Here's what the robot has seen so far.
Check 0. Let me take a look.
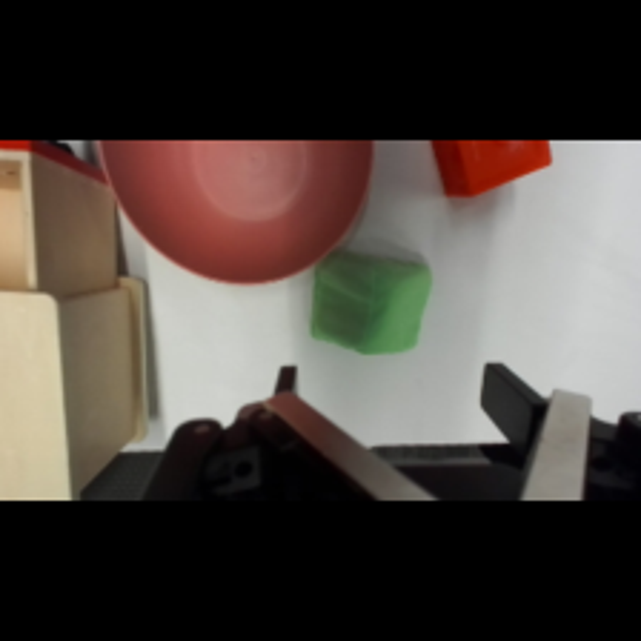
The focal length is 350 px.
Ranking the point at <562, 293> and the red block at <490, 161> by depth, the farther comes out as the point at <562, 293>.
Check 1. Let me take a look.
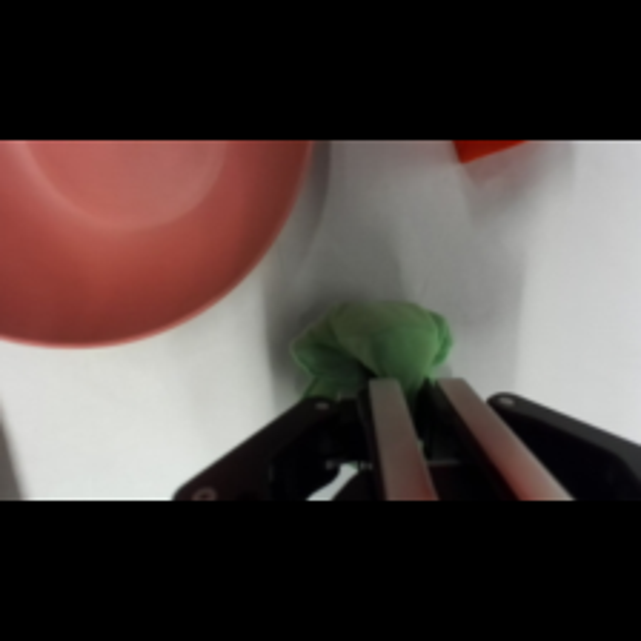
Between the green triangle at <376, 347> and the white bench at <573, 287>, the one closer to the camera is the green triangle.
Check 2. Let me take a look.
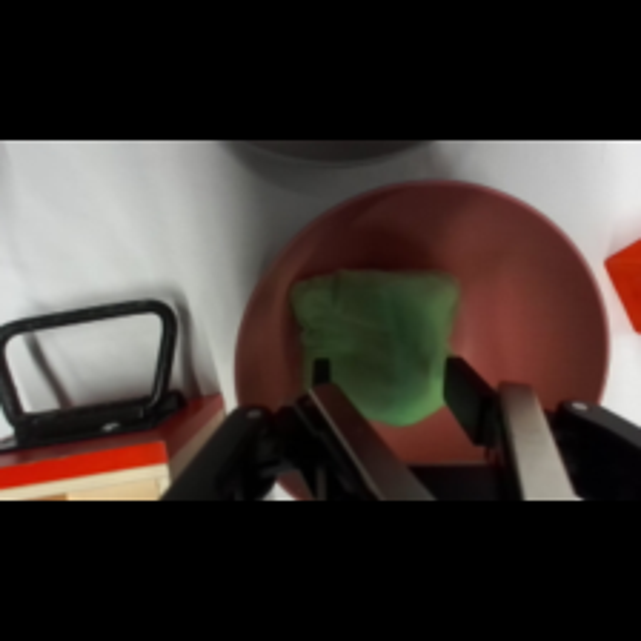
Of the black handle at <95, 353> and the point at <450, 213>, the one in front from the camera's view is the point at <450, 213>.
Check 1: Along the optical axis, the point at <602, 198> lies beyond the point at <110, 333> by 2.1 in.
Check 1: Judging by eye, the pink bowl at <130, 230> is 6.5 in from the camera.
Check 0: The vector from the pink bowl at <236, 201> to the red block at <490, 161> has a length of 7.4 in.
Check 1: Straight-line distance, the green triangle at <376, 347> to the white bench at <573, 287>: 5.2 in.
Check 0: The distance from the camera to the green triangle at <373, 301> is 10.2 in.
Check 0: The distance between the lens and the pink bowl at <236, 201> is 11.1 in.
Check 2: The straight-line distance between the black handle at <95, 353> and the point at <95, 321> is 0.8 in.
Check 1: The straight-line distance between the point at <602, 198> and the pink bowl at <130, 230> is 9.2 in.
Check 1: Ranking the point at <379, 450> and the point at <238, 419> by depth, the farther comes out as the point at <238, 419>.
